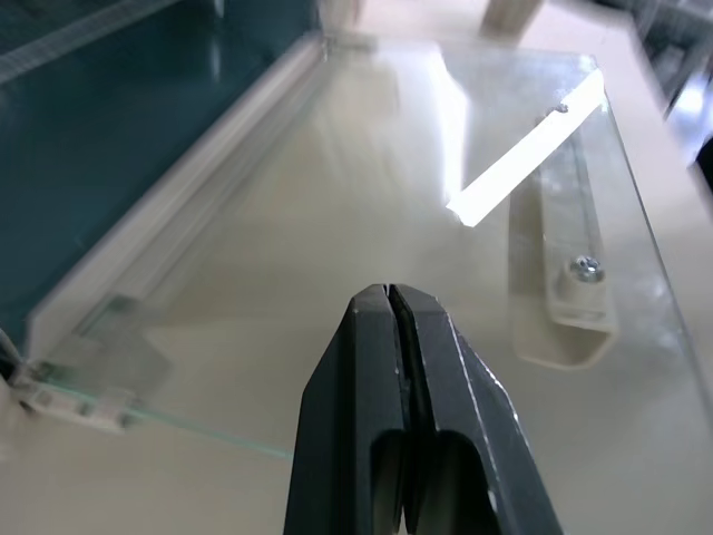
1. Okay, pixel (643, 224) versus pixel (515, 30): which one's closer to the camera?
pixel (643, 224)
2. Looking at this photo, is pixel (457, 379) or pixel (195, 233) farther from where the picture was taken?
pixel (195, 233)
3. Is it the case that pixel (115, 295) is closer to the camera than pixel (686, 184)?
yes
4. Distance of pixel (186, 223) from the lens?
193 millimeters
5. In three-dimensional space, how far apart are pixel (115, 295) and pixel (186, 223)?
46 millimeters
